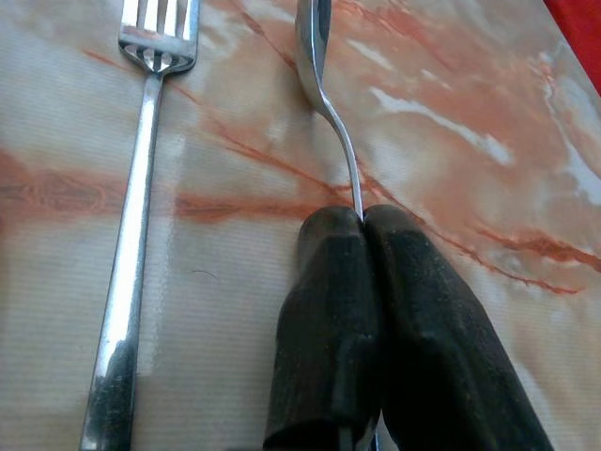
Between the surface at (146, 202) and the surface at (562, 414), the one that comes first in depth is the surface at (146, 202).
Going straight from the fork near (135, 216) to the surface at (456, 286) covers 6.9 cm.
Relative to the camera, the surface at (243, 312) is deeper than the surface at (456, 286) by 2.4 cm.
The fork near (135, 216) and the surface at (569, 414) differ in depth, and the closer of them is the fork near (135, 216).
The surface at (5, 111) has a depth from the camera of 8.7 cm.
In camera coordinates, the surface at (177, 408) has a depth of 7.4 cm.
